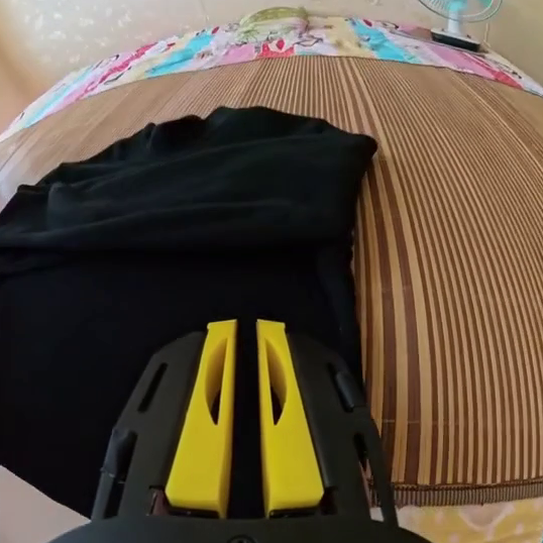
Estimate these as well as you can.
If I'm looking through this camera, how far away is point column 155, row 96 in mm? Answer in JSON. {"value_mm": 584}
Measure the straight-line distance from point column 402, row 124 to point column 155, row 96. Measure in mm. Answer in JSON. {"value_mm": 534}
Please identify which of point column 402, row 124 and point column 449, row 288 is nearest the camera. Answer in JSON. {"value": "point column 449, row 288"}
